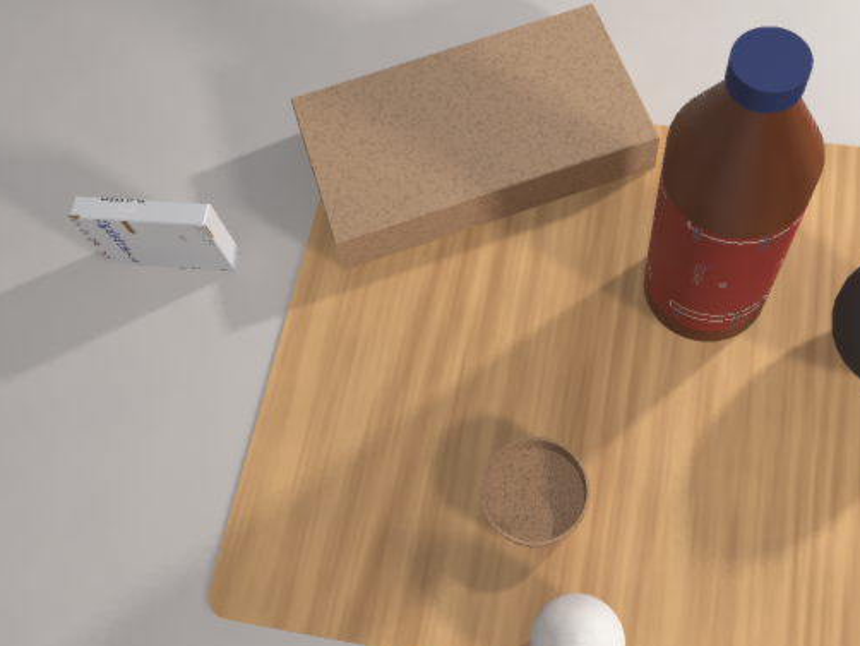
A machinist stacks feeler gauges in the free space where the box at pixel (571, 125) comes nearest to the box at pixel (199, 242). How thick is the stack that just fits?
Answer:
0.055 m
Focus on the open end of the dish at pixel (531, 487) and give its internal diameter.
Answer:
0.050 m
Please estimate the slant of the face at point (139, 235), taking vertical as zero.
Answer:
0°
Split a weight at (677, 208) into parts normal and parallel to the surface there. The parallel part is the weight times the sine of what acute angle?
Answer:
90°
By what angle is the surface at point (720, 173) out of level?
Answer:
63°
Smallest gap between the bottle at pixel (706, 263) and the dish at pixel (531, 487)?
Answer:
0.088 m
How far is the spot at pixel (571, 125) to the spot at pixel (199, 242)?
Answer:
0.212 m
